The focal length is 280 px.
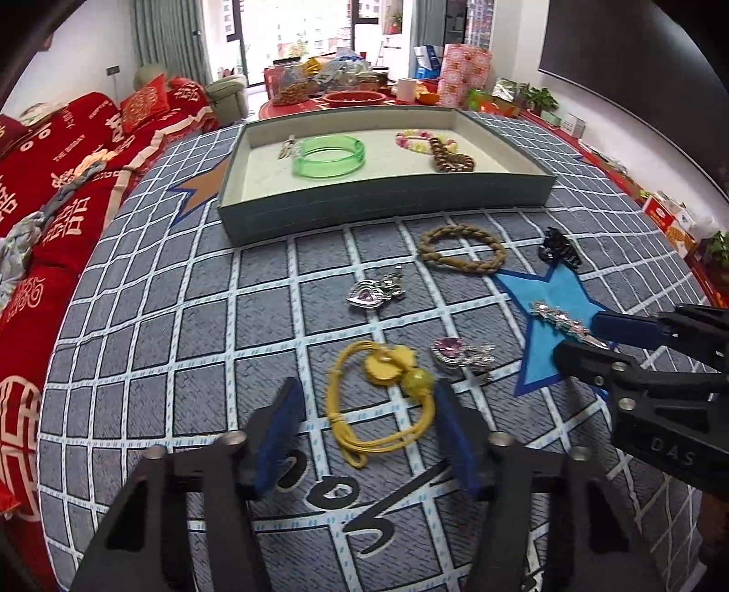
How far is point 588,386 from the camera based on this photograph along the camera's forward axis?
0.12 m

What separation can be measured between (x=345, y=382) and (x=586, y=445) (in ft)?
0.43

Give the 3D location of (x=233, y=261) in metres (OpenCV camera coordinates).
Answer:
(-0.091, -0.034, 0.172)

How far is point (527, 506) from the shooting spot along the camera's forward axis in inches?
1.85

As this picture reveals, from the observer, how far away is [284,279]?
16.2cm

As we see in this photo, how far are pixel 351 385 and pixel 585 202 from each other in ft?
1.10

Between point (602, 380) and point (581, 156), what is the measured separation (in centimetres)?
49.3

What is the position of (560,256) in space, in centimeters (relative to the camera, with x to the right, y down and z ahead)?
(14.6, -4.2, 17.5)

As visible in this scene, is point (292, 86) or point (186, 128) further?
point (186, 128)

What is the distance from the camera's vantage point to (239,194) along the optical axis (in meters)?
0.21

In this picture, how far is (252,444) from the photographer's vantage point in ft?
0.24

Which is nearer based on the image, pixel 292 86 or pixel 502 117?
pixel 502 117

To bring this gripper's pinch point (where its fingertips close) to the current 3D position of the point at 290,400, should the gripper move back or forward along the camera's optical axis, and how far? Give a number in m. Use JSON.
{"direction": "back", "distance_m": 0.029}

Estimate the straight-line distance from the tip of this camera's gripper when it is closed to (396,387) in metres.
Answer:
0.01

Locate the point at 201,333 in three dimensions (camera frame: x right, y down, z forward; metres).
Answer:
(-0.095, 0.012, 0.140)

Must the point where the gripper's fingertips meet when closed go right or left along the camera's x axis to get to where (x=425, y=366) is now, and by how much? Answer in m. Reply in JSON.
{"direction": "right", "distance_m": 0.028}

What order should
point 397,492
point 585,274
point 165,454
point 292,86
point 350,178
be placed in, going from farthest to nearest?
point 292,86 > point 350,178 > point 585,274 > point 397,492 > point 165,454

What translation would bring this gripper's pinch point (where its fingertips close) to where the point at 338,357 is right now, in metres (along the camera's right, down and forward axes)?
(-0.014, -0.013, 0.003)

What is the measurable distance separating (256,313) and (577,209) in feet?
1.05

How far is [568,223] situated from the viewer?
209 mm

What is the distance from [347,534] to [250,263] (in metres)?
0.16

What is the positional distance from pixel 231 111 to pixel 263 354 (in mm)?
2492

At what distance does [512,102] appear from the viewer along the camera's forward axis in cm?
164.6

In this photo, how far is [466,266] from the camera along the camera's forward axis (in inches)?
6.42

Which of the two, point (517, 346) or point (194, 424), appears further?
point (517, 346)

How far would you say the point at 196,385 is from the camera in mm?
122

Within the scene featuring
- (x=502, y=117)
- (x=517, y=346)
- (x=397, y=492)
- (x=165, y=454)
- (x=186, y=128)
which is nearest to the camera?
(x=165, y=454)
